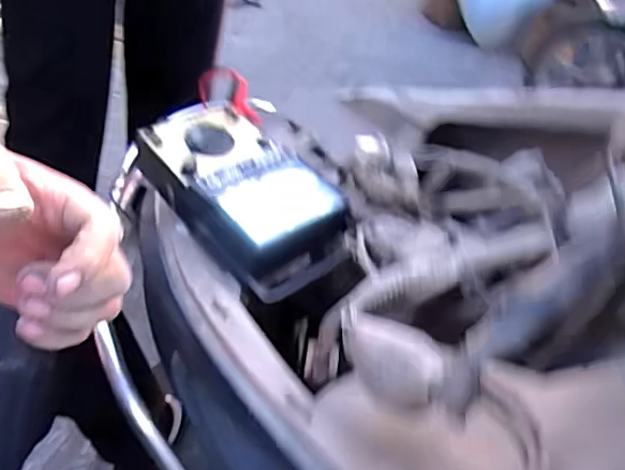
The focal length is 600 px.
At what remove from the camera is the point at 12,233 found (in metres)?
0.335

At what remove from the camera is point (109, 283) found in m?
0.327

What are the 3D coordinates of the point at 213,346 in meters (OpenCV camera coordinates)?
(-0.067, 0.073, 0.398)

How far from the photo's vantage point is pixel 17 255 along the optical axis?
0.344 m

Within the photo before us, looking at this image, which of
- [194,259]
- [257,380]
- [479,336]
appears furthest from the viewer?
[194,259]

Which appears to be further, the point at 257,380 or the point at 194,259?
the point at 194,259

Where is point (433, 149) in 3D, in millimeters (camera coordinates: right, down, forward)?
(95, -69, 487)

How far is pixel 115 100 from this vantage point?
0.953 m

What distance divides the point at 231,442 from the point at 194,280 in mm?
204

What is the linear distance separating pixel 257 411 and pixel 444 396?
0.128 m

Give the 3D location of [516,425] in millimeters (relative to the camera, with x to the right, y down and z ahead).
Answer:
(83, 78, 264)

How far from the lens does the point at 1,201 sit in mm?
283

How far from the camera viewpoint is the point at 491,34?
222.4cm

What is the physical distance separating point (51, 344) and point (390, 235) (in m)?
0.244

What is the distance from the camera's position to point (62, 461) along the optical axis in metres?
0.958

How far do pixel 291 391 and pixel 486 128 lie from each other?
14.41 inches

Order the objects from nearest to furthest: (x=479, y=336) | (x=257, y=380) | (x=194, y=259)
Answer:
1. (x=479, y=336)
2. (x=257, y=380)
3. (x=194, y=259)

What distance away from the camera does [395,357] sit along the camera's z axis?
298mm

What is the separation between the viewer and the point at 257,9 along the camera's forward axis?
2133 mm

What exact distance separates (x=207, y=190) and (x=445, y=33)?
1986 millimetres

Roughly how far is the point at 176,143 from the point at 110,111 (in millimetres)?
527
